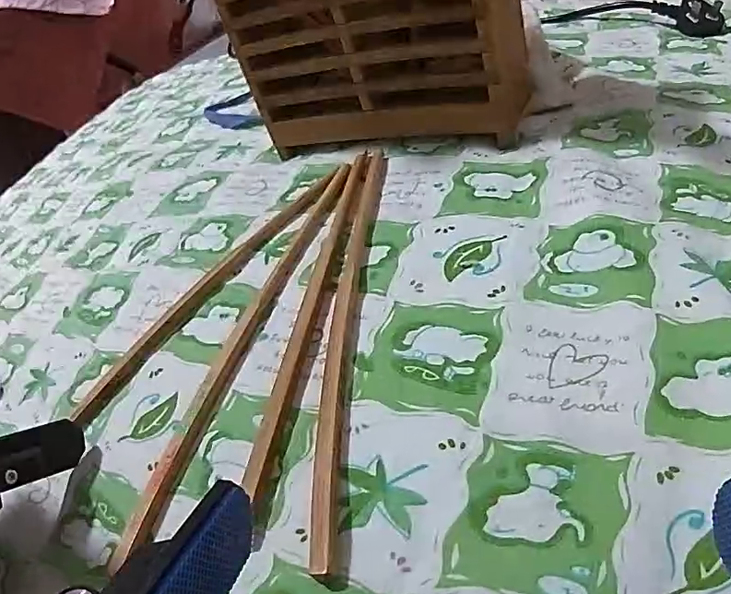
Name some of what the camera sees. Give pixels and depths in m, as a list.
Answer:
- tablecloth (668, 287): 0.164 m

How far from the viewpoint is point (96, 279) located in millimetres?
293

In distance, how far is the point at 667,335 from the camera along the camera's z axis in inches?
5.92

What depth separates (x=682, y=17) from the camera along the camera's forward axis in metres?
0.319

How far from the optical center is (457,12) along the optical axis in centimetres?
22.7

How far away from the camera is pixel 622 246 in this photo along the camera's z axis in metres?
0.184

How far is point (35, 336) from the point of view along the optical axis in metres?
0.274

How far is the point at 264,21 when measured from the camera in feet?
0.878

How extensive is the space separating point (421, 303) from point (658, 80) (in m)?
0.204

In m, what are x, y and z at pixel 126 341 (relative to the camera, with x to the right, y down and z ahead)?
(-0.109, 0.019, 0.241)

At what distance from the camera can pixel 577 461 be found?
0.437 feet

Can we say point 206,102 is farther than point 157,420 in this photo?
Yes

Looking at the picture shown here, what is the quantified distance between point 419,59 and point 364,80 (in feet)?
0.100

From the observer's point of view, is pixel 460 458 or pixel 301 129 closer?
pixel 460 458

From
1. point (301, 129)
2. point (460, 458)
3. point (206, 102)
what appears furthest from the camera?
point (206, 102)

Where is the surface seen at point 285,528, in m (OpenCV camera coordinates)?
(-0.025, 0.064, 0.150)

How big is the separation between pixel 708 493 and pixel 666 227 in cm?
10.7
